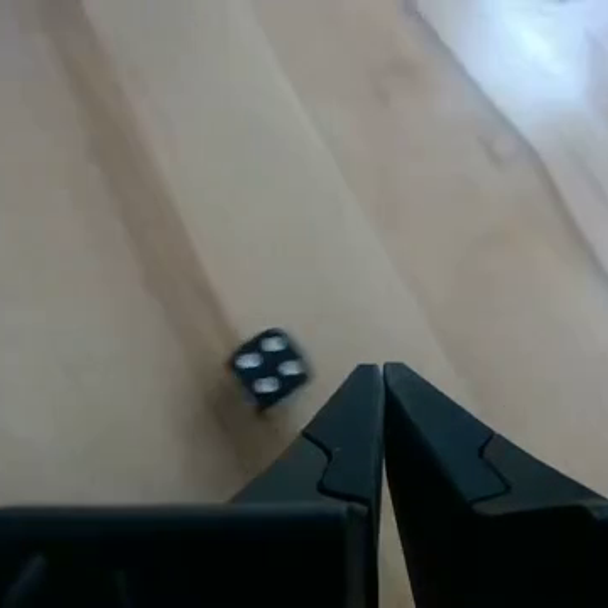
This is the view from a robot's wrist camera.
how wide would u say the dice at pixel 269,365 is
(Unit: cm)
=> 1.4 cm
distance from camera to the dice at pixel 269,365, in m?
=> I'd say 0.115 m.
